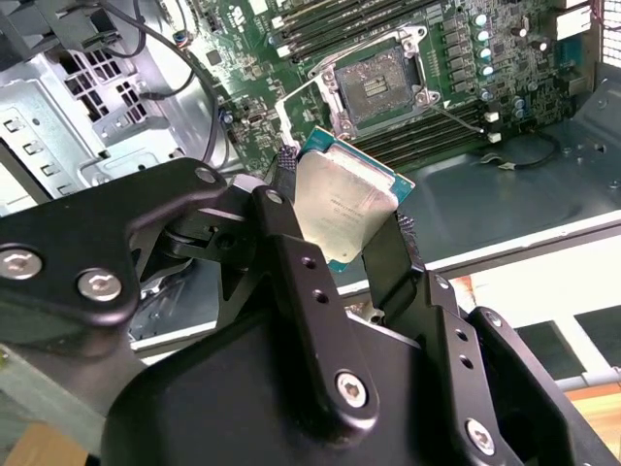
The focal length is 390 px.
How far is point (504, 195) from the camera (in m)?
0.30
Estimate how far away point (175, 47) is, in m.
0.31
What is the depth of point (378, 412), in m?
0.06
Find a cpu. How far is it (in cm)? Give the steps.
Position in the image: (348, 204)
Endpoints: (296, 161), (377, 230)
Span in pixels = √((377 − 296)² + (230 − 161)²) = 106 px
True span ≈ 4.0 cm
Distance = focal length × true span / span in pixels = 390 × 4.0 / 106 = 14.7 cm
